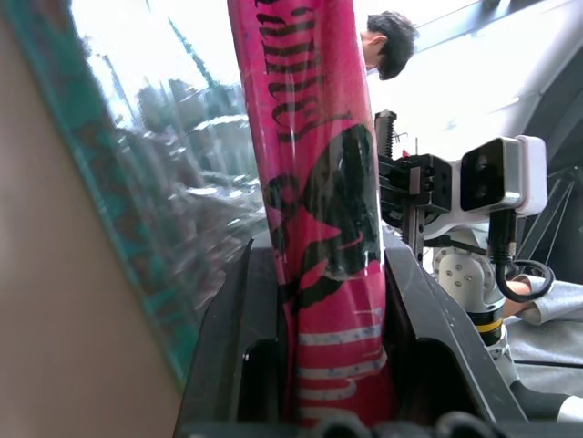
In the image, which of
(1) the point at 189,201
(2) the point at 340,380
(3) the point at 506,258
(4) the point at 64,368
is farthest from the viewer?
(3) the point at 506,258

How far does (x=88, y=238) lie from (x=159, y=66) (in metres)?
0.089

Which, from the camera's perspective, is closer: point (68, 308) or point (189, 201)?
point (68, 308)

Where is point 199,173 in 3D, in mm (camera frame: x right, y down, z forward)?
(-44, -22, 169)

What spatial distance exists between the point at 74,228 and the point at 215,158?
8.2 cm

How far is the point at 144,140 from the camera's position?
143 mm

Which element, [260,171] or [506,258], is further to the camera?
[506,258]

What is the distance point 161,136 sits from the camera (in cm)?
15.3

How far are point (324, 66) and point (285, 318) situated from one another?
0.044 m

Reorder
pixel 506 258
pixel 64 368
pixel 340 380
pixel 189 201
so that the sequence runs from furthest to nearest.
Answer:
pixel 506 258, pixel 189 201, pixel 64 368, pixel 340 380

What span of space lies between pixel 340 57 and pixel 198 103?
5.66 inches

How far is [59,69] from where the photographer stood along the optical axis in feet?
0.412

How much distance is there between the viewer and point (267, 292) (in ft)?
0.216

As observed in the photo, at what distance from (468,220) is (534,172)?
0.162 ft

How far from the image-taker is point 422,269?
0.072 m

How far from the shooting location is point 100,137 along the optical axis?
0.427ft

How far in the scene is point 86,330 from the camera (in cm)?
11.2

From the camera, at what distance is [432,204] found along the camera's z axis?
0.233 meters

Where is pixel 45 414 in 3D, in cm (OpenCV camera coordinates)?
(-6.4, 5.1, 9.2)

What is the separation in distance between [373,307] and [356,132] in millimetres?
30

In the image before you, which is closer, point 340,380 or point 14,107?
point 340,380

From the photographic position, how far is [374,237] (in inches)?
2.40

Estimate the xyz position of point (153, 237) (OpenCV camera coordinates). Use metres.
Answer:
(-0.052, 0.006, 0.136)
